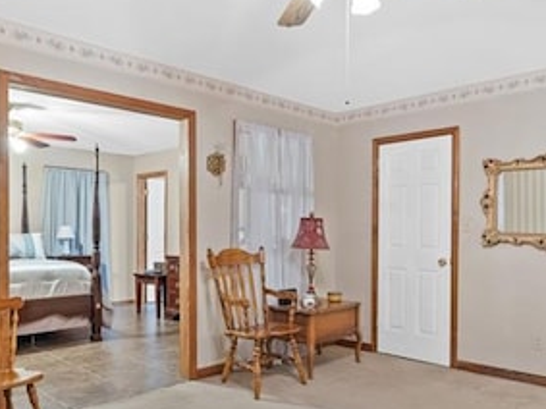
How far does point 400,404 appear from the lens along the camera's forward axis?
11.3 feet

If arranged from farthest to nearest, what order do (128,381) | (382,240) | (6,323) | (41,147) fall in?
(41,147) → (382,240) → (128,381) → (6,323)

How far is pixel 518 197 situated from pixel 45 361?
436cm

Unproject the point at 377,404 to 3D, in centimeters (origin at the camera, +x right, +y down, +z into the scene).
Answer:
(73, 138, 345)

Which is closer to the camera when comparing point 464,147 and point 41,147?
point 464,147

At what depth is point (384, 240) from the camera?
16.4 feet

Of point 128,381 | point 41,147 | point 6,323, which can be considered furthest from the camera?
point 41,147

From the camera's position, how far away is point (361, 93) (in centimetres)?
478

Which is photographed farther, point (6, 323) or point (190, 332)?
point (190, 332)

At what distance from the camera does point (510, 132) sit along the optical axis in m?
4.14

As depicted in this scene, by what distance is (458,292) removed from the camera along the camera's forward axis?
439cm

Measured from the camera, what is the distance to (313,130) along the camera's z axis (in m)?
5.22

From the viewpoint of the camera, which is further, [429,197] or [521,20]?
[429,197]

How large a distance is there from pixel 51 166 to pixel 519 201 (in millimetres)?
6906

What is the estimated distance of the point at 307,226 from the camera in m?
4.56

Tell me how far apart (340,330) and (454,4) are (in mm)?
2728

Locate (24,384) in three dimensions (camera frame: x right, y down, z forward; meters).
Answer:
(-1.23, 0.91, 2.60)

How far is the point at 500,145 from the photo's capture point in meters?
4.19

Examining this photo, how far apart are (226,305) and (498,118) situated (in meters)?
2.71

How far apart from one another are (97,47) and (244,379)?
8.91ft

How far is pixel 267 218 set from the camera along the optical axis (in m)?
4.72

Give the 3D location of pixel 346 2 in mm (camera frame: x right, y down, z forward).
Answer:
(489, -1300, 3386)

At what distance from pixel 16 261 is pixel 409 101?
463 cm
